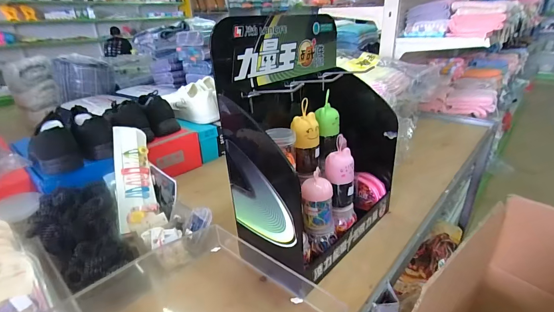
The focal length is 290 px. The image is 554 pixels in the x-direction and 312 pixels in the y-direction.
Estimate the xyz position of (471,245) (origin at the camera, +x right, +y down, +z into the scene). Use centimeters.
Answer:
(41.0, 18.8, 60.1)

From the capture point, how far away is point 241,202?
479 mm

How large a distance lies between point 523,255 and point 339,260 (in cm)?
33.7

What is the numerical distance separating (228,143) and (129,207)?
0.33m

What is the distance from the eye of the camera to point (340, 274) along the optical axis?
1.608 feet

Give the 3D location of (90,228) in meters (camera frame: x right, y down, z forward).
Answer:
(-0.336, 0.131, 0.534)

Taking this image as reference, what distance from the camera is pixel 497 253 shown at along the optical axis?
0.56m

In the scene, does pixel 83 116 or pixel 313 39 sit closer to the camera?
pixel 313 39

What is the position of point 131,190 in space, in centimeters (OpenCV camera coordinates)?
(-32.4, 7.7, 65.8)

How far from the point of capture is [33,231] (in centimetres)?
51.0

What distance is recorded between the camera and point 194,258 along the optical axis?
21.46 inches

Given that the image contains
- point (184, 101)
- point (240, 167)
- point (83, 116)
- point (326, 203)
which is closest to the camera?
point (240, 167)

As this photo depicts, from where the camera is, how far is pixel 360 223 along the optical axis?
554 mm

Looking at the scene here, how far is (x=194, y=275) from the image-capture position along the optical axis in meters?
0.51

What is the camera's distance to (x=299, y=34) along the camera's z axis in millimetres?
513

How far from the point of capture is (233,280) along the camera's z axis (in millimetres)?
504

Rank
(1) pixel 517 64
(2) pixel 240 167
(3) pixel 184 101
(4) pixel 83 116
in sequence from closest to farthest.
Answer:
1. (2) pixel 240 167
2. (4) pixel 83 116
3. (3) pixel 184 101
4. (1) pixel 517 64

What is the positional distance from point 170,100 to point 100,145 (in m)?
0.35

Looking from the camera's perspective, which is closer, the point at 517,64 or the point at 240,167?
the point at 240,167

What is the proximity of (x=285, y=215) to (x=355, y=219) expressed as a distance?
0.22 metres

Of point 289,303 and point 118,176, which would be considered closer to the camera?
point 289,303

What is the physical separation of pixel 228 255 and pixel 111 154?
1.256ft

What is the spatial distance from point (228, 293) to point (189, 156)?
1.582 feet
